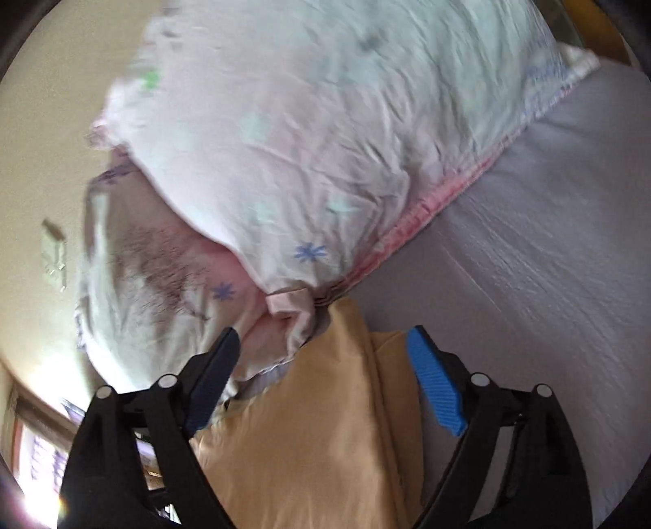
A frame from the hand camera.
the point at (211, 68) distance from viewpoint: 111 millimetres
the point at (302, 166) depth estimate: 151 millimetres
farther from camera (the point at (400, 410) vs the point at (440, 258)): the point at (440, 258)
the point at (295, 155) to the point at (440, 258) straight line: 134 millimetres
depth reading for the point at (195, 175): 163 millimetres
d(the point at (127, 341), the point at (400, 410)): 334 millimetres
